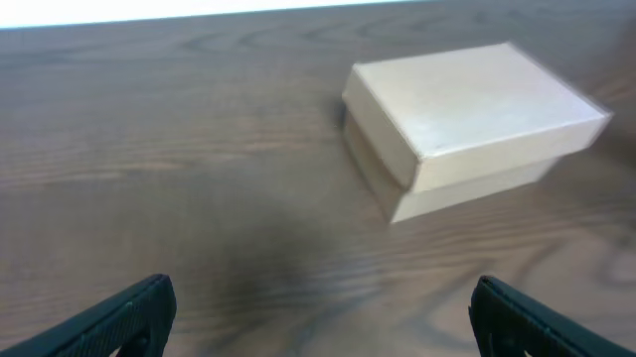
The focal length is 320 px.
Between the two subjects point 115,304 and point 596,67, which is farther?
point 596,67

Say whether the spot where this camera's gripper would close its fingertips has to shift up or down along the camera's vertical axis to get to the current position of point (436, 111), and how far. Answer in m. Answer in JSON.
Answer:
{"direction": "up", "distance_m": 0.092}

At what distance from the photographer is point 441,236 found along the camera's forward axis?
0.32 m

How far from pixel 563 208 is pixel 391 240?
0.669 ft

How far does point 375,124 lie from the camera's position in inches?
11.64

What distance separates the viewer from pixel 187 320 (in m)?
0.26

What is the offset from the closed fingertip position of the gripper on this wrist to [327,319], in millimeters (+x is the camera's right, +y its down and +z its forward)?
(7, 85, 176)

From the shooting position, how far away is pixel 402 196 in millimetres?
290

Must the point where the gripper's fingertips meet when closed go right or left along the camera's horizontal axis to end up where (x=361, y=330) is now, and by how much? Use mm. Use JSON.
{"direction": "right", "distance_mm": 35}

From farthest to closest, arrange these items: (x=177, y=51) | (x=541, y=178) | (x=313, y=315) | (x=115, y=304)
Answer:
(x=177, y=51) > (x=541, y=178) > (x=313, y=315) > (x=115, y=304)

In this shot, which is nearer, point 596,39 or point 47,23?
point 47,23

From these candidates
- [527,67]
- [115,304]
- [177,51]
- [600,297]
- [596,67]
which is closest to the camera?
[115,304]

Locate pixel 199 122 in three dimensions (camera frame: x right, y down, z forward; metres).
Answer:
(-0.152, -0.071, 0.405)

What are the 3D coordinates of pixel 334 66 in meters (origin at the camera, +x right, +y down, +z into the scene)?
(0.021, -0.171, 0.493)

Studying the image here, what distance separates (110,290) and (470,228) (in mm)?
343

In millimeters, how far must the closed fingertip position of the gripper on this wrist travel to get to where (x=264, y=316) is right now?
198

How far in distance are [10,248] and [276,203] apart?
245 millimetres

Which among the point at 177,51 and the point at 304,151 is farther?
the point at 177,51

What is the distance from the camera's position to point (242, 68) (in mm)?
476

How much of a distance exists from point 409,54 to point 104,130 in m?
0.45

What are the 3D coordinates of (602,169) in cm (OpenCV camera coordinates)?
(34.7, -1.2, 39.3)

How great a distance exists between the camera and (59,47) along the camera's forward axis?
0.48 metres

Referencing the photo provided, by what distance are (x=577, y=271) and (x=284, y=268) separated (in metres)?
0.28

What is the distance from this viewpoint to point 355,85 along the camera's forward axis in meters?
0.32

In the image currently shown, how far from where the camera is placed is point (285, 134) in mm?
400

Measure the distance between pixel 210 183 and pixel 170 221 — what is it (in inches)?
2.20

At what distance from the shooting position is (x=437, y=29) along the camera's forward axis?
1.901 ft
